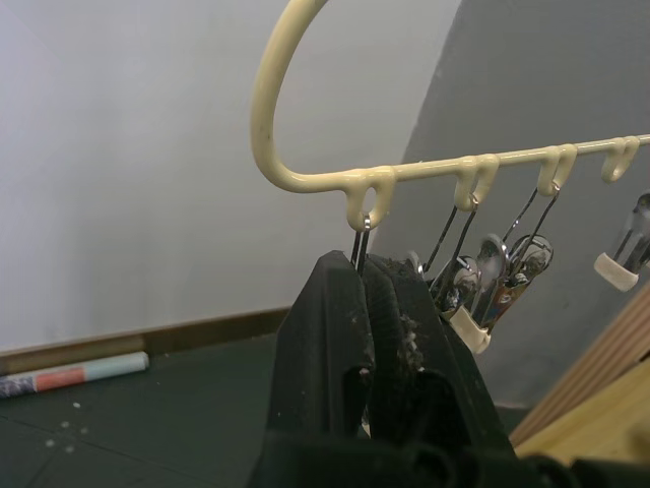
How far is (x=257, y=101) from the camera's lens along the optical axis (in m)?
0.083

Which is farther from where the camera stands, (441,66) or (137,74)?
(441,66)

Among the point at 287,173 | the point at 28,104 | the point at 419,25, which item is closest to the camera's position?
the point at 287,173

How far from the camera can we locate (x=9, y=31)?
0.435 m

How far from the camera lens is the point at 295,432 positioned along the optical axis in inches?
2.35

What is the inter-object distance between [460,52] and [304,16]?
702 mm

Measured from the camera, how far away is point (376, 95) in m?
0.704

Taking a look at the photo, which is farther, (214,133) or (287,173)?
(214,133)

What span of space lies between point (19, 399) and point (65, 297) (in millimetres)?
270

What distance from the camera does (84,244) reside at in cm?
61.7

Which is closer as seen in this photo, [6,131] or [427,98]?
[6,131]

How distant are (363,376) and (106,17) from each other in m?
0.563

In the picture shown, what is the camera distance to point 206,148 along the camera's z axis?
61.4 cm

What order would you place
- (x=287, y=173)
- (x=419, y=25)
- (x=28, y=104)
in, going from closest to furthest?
(x=287, y=173) < (x=28, y=104) < (x=419, y=25)

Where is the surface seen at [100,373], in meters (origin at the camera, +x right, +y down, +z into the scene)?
(-0.437, 0.249, 0.767)

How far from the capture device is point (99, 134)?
534mm

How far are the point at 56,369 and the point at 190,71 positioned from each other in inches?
23.66

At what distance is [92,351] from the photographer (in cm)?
76.2

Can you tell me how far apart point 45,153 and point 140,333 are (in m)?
0.401

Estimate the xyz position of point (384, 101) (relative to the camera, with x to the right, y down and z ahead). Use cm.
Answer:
(10.6, -26.0, 72.2)

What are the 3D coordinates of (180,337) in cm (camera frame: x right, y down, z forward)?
(-30.7, 19.4, 84.0)

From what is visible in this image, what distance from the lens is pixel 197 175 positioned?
0.629 m

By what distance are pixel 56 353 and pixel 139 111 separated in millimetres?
490
